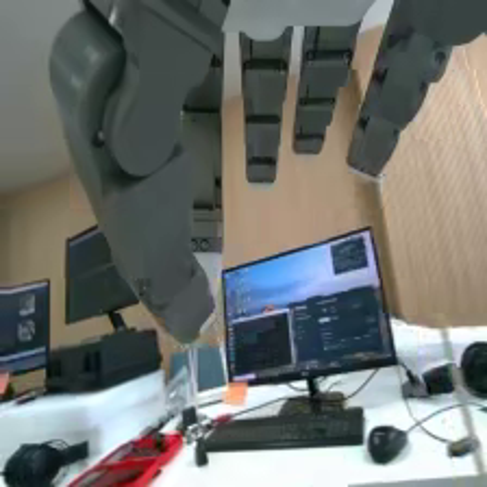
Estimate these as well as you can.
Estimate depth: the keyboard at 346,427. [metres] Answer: Roughly 0.724 metres
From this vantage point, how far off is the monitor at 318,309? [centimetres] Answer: Roughly 95.5 centimetres
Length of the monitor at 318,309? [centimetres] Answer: Roughly 52.2 centimetres
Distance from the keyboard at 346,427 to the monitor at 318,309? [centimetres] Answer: Roughly 29.2 centimetres
